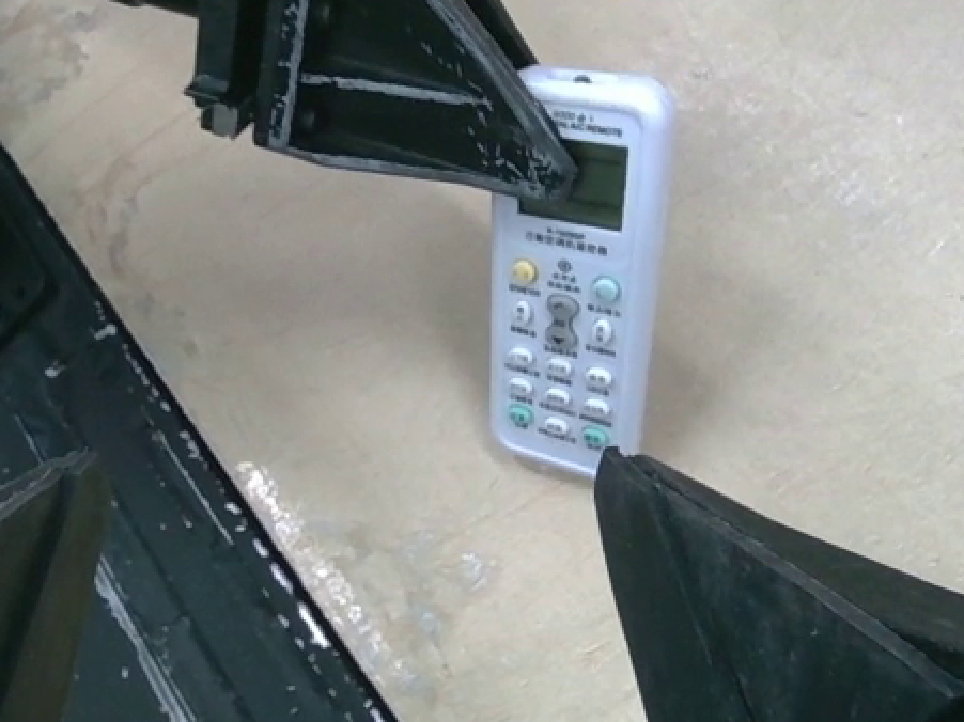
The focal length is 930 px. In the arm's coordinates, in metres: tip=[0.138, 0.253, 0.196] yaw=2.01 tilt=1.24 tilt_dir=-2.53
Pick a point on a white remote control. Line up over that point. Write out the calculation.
White remote control: at (576, 248)
Going straight down, the gripper lands at: (605, 560)
Error right in the picture ≈ 0.016 m (measured in the arm's xy plane; from this camera angle, the point appears left of the landing spot)
Error up in the picture ≈ 0.078 m
Picture right, in the arm's axes = (cos(yaw), sin(yaw)) = (cos(2.01), sin(2.01)) = (-0.425, 0.905)
Picture up, in the arm's axes = (-sin(yaw), cos(yaw)) = (-0.905, -0.425)
Move = error right × picture right + error up × picture up = 0.016 × (-0.425, 0.905) + 0.078 × (-0.905, -0.425) = (-0.077, -0.019) m
New position = tip + move = (0.138, 0.253) + (-0.077, -0.019) = (0.061, 0.234) m
Length of the move = √((-0.077)² + (-0.019)²) = 0.079 m
Lined up before the move (within 0.02 m)? 0.079 ≥ 0.02, so no
